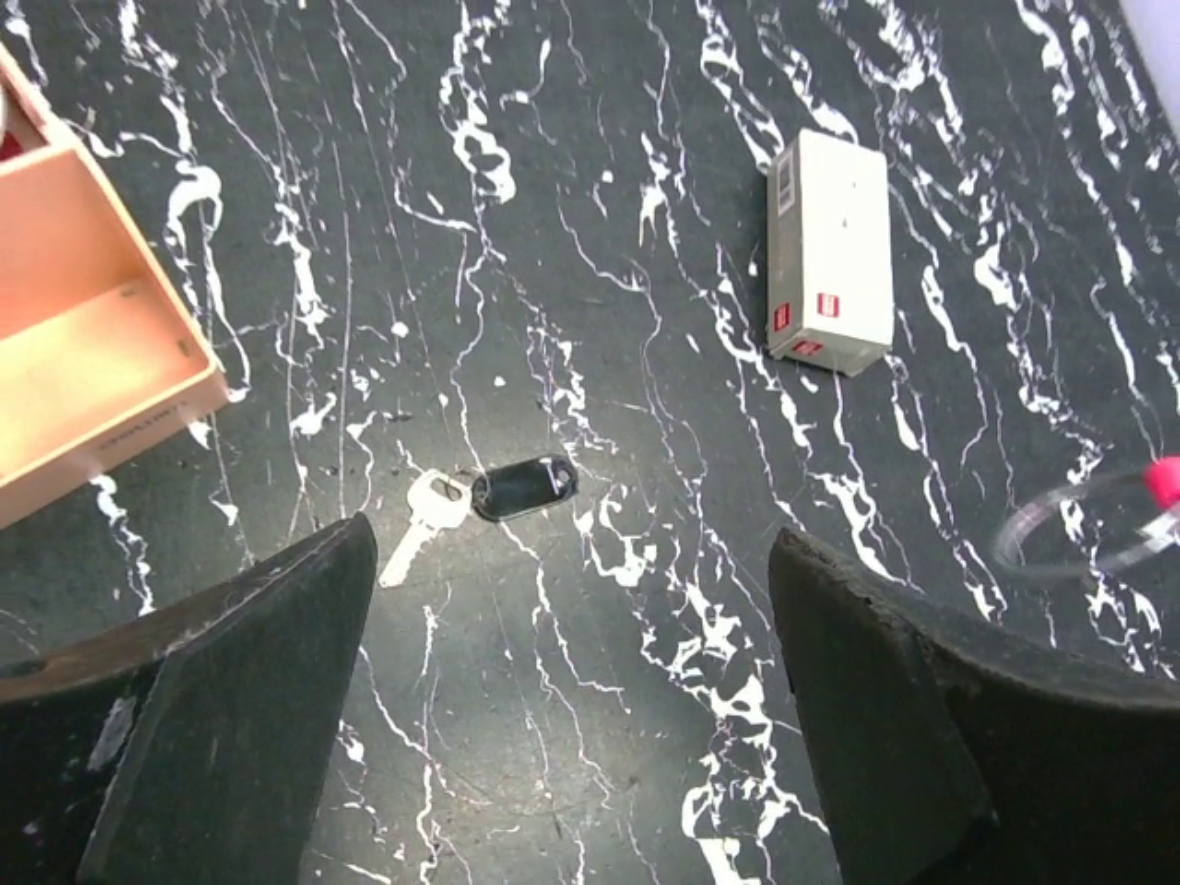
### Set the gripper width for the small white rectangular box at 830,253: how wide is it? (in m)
The breadth of the small white rectangular box at 830,253 is about 0.060 m.

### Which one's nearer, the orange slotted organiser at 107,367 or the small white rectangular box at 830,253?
Checking the orange slotted organiser at 107,367 against the small white rectangular box at 830,253, the one with less depth is the orange slotted organiser.

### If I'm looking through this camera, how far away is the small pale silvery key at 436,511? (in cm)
In camera coordinates, the small pale silvery key at 436,511 has a depth of 30.3 cm.

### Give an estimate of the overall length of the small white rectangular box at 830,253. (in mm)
The longest visible dimension of the small white rectangular box at 830,253 is 121 mm.

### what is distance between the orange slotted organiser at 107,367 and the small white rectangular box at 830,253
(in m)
distance from the orange slotted organiser at 107,367 to the small white rectangular box at 830,253 is roughly 0.323 m

